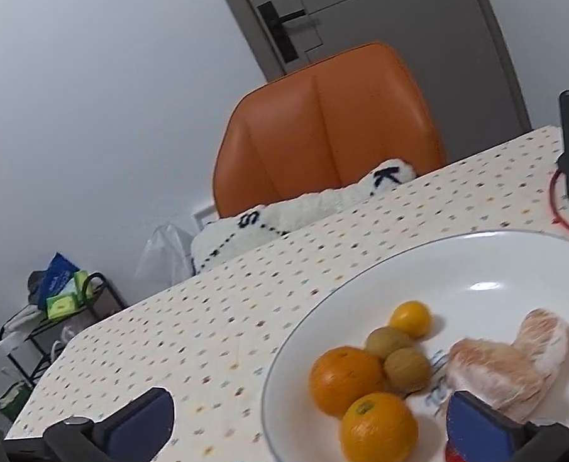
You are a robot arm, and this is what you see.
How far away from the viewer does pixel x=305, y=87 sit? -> approximately 0.88 meters
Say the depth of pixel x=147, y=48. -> approximately 1.64 meters
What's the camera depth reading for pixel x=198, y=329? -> approximately 0.46 meters
